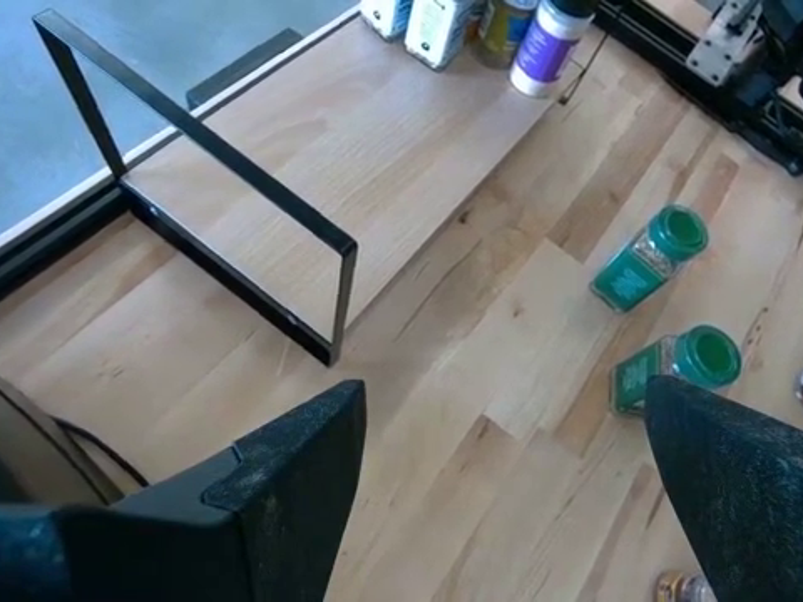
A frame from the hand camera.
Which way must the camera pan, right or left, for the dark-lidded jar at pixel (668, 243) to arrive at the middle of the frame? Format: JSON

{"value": "right"}

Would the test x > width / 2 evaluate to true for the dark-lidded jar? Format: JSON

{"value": "yes"}

